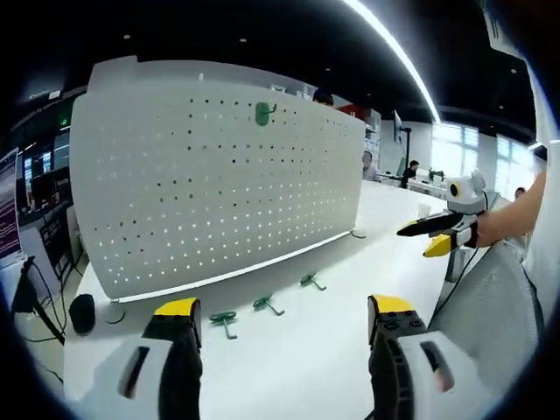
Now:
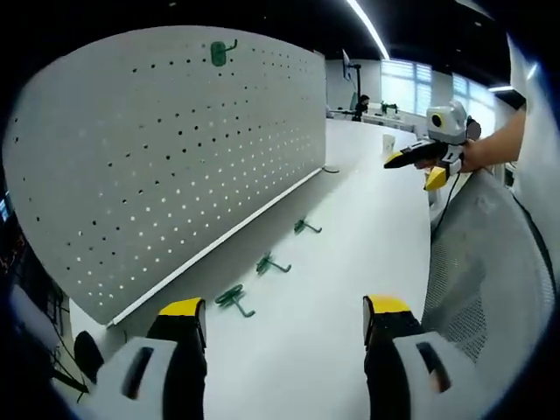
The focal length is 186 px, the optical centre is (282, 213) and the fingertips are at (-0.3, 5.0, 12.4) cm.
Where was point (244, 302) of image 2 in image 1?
[233, 327]
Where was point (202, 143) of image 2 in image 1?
[237, 189]
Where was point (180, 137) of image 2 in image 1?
[219, 181]
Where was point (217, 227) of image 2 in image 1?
[234, 261]
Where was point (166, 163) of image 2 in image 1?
[202, 198]
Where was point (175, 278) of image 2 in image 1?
[183, 290]
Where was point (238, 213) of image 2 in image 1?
[256, 256]
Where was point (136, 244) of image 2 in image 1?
[162, 251]
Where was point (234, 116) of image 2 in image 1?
[269, 171]
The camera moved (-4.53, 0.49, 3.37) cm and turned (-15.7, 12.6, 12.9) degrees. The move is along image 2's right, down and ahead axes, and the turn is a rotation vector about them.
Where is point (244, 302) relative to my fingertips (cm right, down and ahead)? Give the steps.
In image 1: (233, 327)
Lens distortion: noticeable, but triangulation still works here
With the camera's turn undone = (233, 327) rotated by (15.7, -12.6, -12.9) degrees = (216, 282)
Parallax in x = 216 - 244 = -28 px
Pixels from centre = 216 - 282 = -66 px
Depth = (focal length * move right - pixels from centre * move ahead) / parallax = (186 * (-4.53) - (-66) * 3.37) / (-28) = (-842.58 - (-222.42)) / (-28) = -620.16 / (-28) = 22.1 cm
Right of the camera ≈ -5.0 cm
Down from the camera ≈ 11.7 cm
Offset = (right, down, depth) - fingertips = (-5.0, 11.7, 22.1) - (-0.3, 5.0, 12.4) = (-4.7, 6.7, 9.7) cm
Between the fingers? no
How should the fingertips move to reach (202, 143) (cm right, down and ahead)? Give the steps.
In image 1: (237, 189)
Lens distortion: too large to triangulate
Depth ≈ 23.7 cm
Right of the camera ≈ -11.6 cm
Down from the camera ≈ -10.2 cm
Offset = (right, down, depth) - fingertips = (-11.6, -10.2, 23.7) - (-0.3, 5.0, 12.4) = (-11.3, -15.2, 11.3) cm
Between the fingers? no
